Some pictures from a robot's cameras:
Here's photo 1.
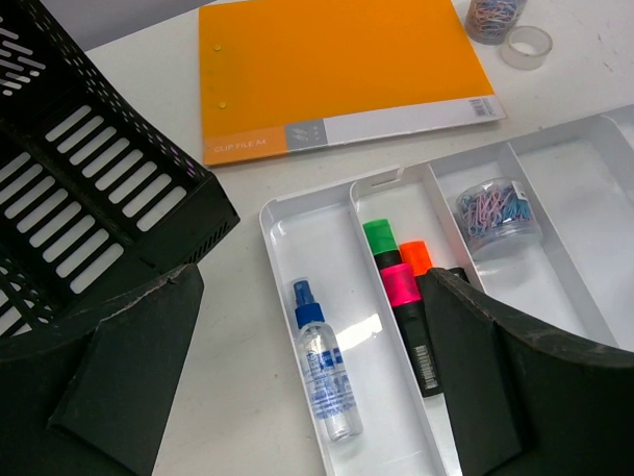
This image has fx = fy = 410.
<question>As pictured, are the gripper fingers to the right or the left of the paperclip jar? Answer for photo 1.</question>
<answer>left</answer>
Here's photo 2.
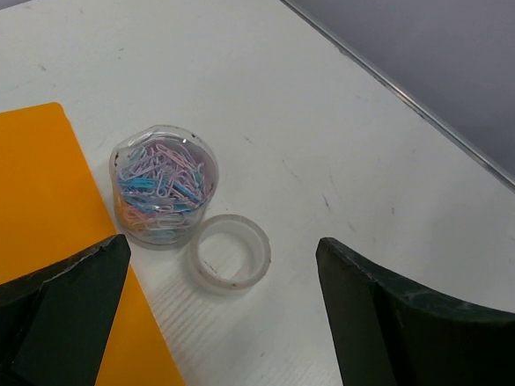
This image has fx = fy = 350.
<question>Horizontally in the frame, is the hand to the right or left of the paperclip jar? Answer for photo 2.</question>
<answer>right</answer>
